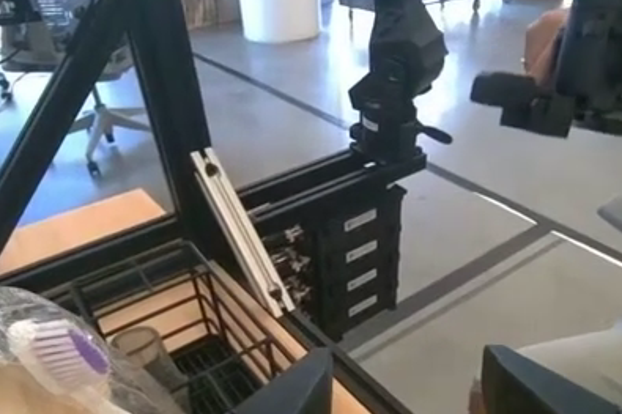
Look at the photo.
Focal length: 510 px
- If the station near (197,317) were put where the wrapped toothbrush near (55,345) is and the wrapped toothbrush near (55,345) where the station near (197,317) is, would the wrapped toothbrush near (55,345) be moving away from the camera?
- Yes.
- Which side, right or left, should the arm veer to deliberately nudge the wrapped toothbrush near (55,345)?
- Left.
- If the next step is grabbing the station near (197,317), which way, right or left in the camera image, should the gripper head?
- Left.
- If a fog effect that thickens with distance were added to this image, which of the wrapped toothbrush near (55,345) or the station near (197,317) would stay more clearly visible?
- The wrapped toothbrush.
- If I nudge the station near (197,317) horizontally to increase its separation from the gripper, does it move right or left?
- Left.
